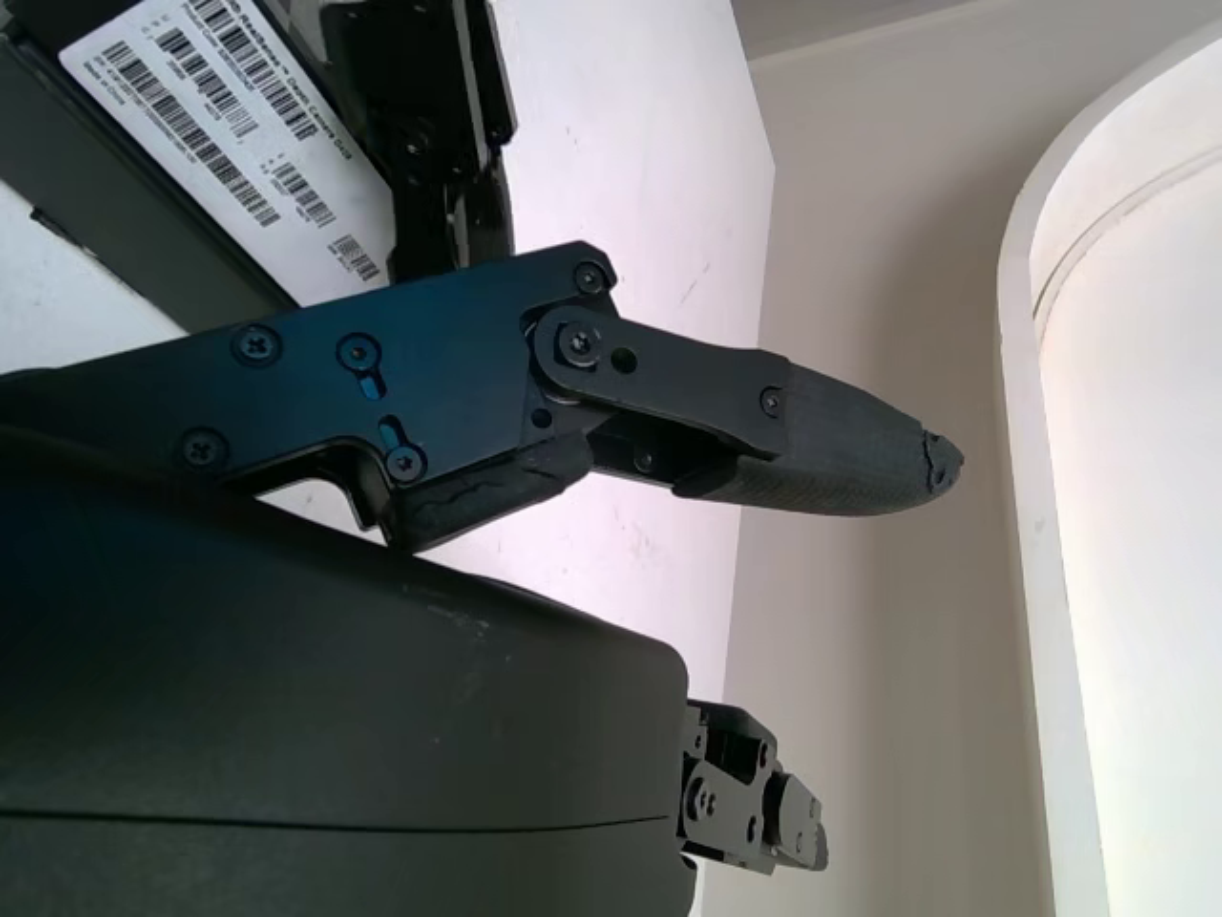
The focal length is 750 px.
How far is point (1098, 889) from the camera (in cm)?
44.3
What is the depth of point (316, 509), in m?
0.24
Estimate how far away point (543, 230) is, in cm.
39.9
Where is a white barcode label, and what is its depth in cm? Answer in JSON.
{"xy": [209, 86], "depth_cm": 15.3}
